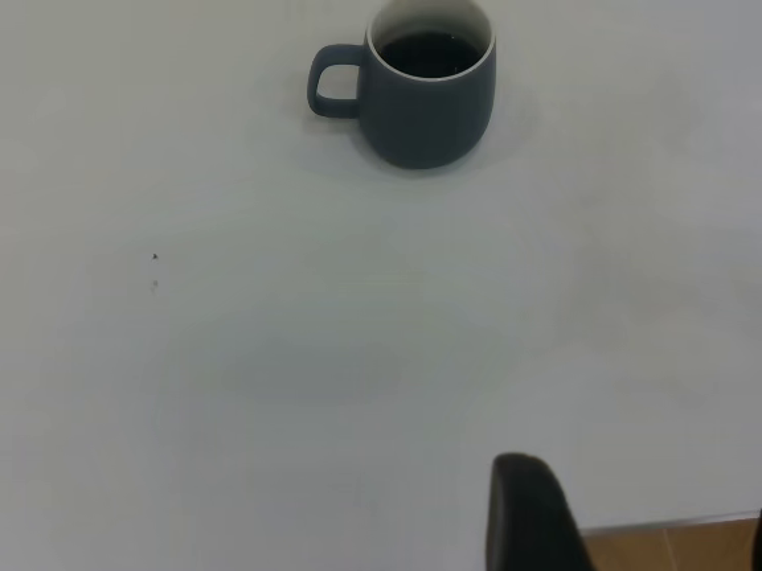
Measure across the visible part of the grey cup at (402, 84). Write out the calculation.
True size ≈ 13.5 cm
Opposite edges: (308, 84), (494, 84)
Apparent size = 494 − 308 = 186 px
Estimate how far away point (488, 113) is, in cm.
56.6
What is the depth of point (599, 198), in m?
0.569
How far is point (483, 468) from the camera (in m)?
0.489
